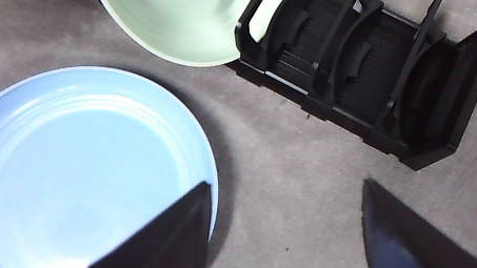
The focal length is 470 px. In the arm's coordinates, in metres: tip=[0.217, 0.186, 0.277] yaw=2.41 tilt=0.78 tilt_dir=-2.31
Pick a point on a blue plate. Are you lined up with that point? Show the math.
Blue plate: at (74, 157)
Where the gripper would land, going straight down: (278, 255)
Error right in the picture: about -0.156 m
Error up in the picture: about 0.066 m
Picture right, in the arm's axes = (cos(yaw), sin(yaw)) = (cos(2.41), sin(2.41)) = (-0.744, 0.668)
Picture up, in the arm's axes = (-sin(yaw), cos(yaw)) = (-0.668, -0.744)
Move = error right * picture right + error up * picture up = -0.156 * (-0.744, 0.668) + 0.066 * (-0.668, -0.744) = (0.072, -0.153) m
New position = tip + move = (0.217, 0.186) + (0.072, -0.153) = (0.289, 0.033) m
Distance to move = sqrt(0.072^2 + (-0.153)^2) = 0.169 m
Lined up (within 0.02 m)? 0.169 >= 0.02, so no
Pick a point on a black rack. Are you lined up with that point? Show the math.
Black rack: at (380, 74)
Where the gripper would land, going straight down: (278, 255)
Error right in the picture: about 0.084 m
Error up in the picture: about 0.146 m
Picture right, in the arm's axes = (cos(yaw), sin(yaw)) = (cos(2.41), sin(2.41)) = (-0.744, 0.668)
Picture up, in the arm's axes = (-sin(yaw), cos(yaw)) = (-0.668, -0.744)
Move = error right * picture right + error up * picture up = 0.084 * (-0.744, 0.668) + 0.146 * (-0.668, -0.744) = (-0.160, -0.053) m
New position = tip + move = (0.217, 0.186) + (-0.160, -0.053) = (0.057, 0.133) m
Distance to move = sqrt((-0.160)^2 + (-0.053)^2) = 0.169 m
Lined up (within 0.02 m)? 0.169 >= 0.02, so no
